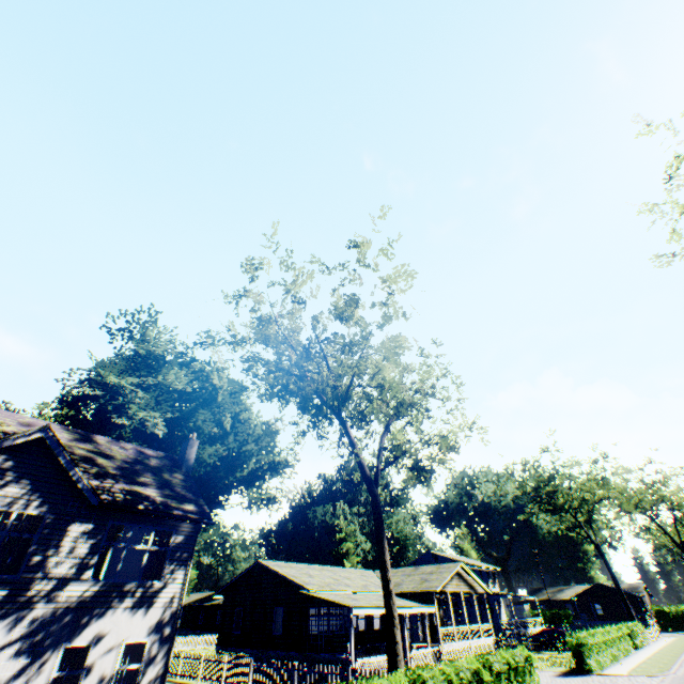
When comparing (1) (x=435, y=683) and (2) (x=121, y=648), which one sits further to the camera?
(2) (x=121, y=648)

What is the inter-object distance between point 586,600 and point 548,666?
61.4 metres

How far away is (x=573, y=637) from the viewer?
2228cm

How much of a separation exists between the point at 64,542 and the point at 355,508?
58.9 m

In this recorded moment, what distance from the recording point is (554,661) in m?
25.9

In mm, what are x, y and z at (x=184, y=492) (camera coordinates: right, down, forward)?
(-8427, 8027, 18281)

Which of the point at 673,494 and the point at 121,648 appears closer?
the point at 121,648

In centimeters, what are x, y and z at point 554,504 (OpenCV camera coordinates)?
(3018, 2319, 4866)

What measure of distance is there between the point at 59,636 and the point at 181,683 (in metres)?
13.5

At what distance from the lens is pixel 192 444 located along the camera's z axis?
21938 millimetres

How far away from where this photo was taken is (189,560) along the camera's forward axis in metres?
15.8

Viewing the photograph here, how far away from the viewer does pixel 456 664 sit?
37.6 ft

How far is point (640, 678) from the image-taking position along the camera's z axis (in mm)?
19062

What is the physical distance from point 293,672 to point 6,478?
51.1 feet

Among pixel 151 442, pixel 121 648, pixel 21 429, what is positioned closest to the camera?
pixel 121 648

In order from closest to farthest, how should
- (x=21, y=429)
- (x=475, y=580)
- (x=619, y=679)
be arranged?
(x=21, y=429)
(x=619, y=679)
(x=475, y=580)

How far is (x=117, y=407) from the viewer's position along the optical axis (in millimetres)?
37219

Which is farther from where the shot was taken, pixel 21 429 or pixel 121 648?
pixel 21 429

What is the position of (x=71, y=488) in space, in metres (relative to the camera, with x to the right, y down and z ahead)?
(-10.83, 5.87, 13.67)

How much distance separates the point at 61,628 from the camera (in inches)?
468

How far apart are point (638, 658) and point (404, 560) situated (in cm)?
4442

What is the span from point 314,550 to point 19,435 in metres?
62.2

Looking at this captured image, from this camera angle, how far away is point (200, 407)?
148 feet
